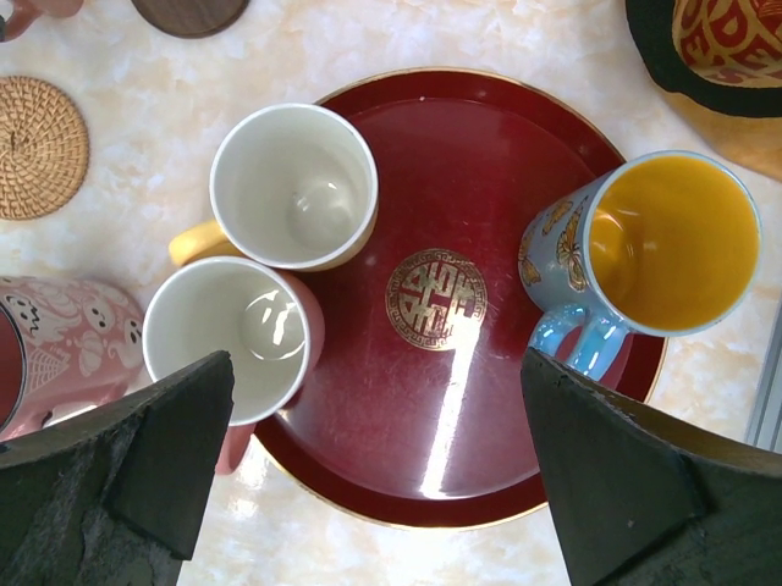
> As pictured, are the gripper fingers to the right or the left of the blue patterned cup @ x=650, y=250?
left
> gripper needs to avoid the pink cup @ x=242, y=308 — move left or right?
right
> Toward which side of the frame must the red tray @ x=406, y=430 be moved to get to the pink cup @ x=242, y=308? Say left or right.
left
